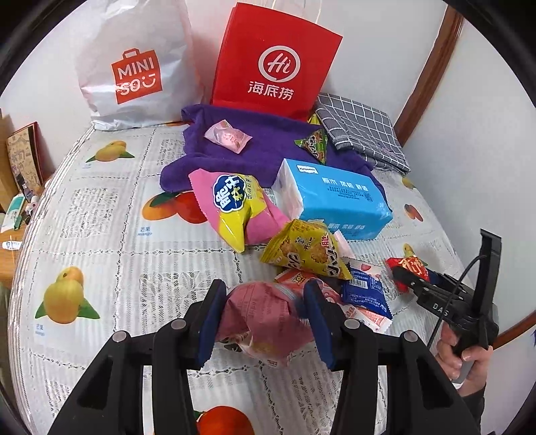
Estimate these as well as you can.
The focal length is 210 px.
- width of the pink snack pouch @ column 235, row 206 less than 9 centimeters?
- yes
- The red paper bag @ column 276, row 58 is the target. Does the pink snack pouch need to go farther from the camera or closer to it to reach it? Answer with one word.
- farther
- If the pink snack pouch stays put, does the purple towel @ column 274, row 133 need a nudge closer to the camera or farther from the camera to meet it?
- closer
